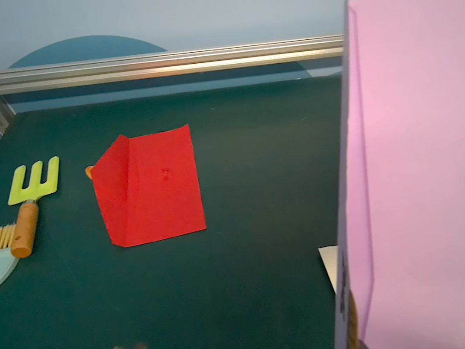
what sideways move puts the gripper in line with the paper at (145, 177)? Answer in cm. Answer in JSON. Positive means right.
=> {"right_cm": -15.9}
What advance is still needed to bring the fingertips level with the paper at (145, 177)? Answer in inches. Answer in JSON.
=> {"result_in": 13.6}
